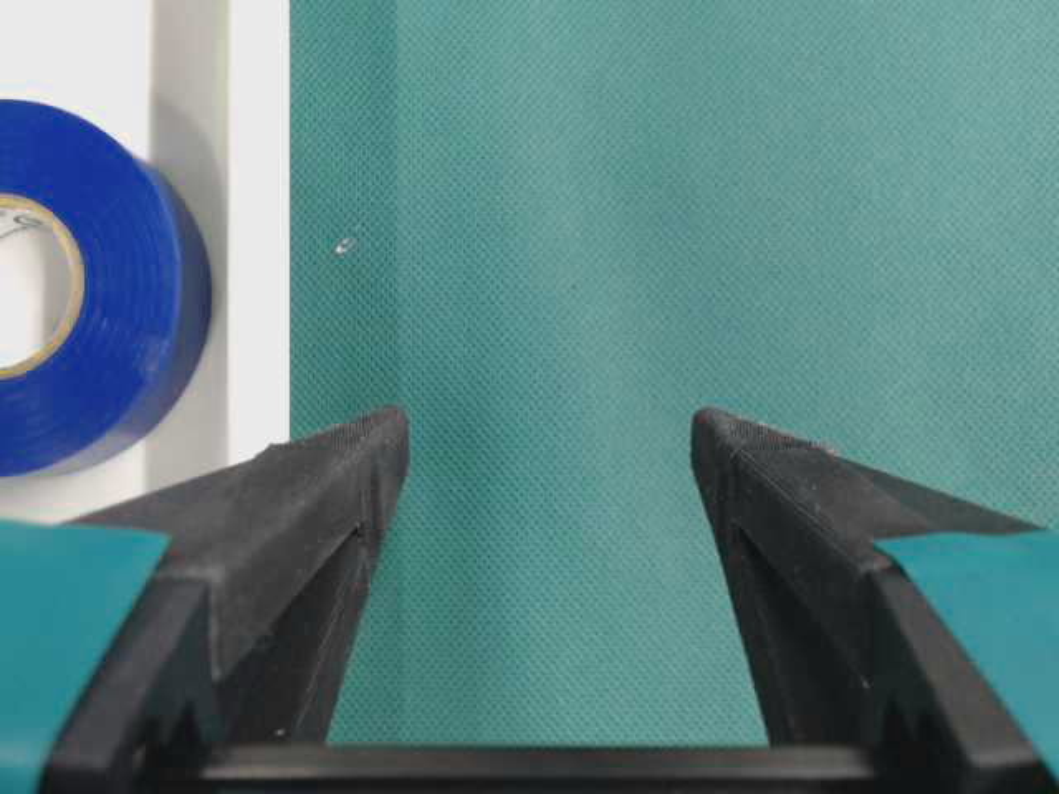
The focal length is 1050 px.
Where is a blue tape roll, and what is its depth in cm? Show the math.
Location: (116, 371)
Endpoints: (105, 133), (105, 457)
Apparent span = 457 − 133 = 324 px
Physical span ≈ 6.5 cm
Depth = focal length × physical span / apparent span = 1050 × 6.5 / 324 = 21.1 cm
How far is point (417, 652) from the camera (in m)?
0.215
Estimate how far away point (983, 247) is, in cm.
21.7
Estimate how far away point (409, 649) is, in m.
0.215
